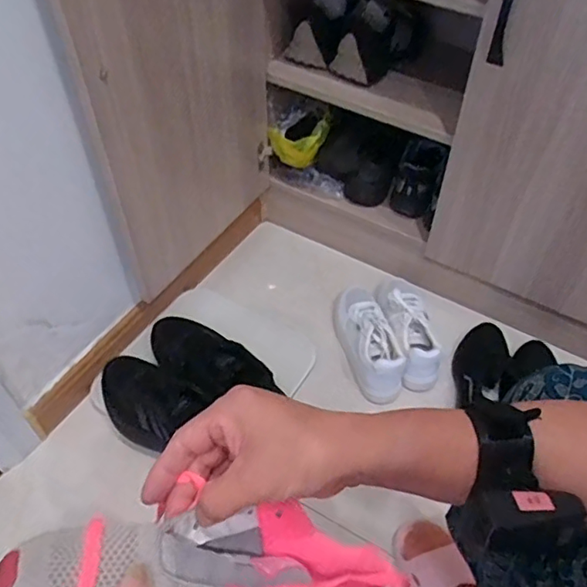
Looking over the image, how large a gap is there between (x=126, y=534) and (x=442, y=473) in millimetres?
180

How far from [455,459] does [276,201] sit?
3.123 feet

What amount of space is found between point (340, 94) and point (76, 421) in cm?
70.7

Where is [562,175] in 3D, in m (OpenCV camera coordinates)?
(0.400, -0.174, 0.813)

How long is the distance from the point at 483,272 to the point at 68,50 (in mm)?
743

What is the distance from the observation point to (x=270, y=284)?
1119mm

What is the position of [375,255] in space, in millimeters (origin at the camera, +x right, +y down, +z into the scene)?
(178, -81, 1191)

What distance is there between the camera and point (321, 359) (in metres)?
1.037

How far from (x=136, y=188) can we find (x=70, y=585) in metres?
0.620

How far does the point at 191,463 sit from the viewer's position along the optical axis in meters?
0.351

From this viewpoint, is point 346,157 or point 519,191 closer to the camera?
point 519,191

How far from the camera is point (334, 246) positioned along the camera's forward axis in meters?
1.227

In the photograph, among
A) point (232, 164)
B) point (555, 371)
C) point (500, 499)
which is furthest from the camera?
point (232, 164)

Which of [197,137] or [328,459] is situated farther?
[197,137]

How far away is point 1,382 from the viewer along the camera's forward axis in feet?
2.591

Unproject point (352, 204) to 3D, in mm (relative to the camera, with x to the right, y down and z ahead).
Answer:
(122, -180, 1135)

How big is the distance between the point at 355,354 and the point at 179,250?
353mm

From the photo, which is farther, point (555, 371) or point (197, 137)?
point (197, 137)

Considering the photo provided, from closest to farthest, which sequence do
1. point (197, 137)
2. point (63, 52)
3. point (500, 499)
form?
1. point (500, 499)
2. point (63, 52)
3. point (197, 137)

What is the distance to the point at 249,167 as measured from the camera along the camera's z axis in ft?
3.649

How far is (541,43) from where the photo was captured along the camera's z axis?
710 millimetres

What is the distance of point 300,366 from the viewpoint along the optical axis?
1024mm

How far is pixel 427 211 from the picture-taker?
3.544ft
